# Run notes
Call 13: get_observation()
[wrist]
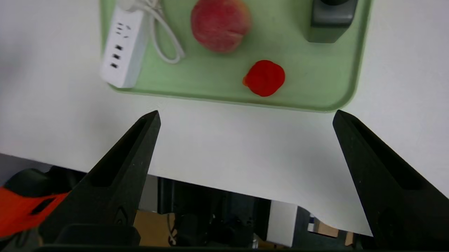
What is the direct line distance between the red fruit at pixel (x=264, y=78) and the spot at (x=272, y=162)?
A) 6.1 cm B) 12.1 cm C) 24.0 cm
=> B
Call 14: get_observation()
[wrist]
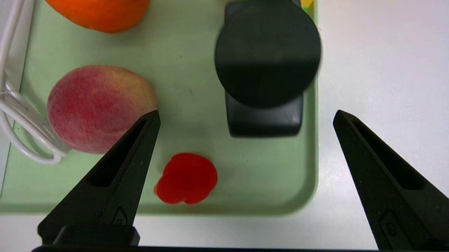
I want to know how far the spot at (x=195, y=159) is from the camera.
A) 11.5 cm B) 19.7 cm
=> B
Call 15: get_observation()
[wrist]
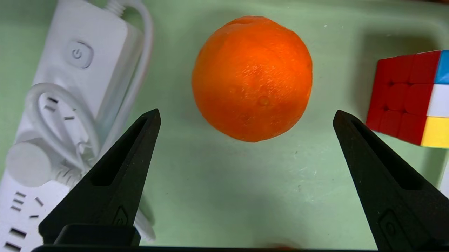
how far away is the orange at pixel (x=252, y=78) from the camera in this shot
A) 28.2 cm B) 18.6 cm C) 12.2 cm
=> C
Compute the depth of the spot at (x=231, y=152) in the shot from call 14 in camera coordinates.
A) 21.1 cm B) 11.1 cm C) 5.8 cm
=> A
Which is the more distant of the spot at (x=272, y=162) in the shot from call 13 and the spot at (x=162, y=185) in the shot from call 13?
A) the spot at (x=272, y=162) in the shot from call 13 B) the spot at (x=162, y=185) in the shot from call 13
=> B
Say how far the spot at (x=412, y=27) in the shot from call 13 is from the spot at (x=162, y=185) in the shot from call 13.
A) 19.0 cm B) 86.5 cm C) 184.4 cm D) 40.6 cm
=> D
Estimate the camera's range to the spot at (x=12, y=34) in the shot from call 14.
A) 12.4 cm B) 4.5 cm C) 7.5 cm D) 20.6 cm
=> D
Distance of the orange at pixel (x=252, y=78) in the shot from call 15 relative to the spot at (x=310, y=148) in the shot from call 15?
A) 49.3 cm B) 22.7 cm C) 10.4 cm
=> C
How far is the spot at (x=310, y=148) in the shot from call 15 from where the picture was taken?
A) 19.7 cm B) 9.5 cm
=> A
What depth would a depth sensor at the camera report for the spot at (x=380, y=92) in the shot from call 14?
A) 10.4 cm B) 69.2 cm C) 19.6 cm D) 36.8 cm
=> C
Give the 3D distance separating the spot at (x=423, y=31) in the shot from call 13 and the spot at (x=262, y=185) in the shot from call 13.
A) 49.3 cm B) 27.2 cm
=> B
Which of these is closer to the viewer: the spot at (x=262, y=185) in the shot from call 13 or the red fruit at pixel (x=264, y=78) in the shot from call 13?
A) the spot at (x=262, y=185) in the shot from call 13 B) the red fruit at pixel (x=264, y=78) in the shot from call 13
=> B
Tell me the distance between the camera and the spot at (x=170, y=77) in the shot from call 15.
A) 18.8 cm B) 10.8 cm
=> A
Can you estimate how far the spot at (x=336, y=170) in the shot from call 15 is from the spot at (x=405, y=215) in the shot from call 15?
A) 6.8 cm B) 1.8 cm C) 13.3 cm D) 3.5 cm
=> C
